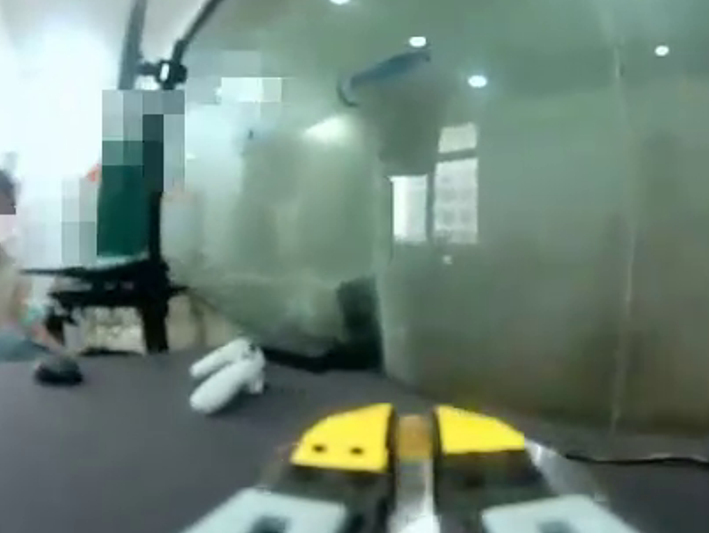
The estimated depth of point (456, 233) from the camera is 524 millimeters.
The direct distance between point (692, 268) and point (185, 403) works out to 661 millimeters.
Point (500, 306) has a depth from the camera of 479 millimeters.
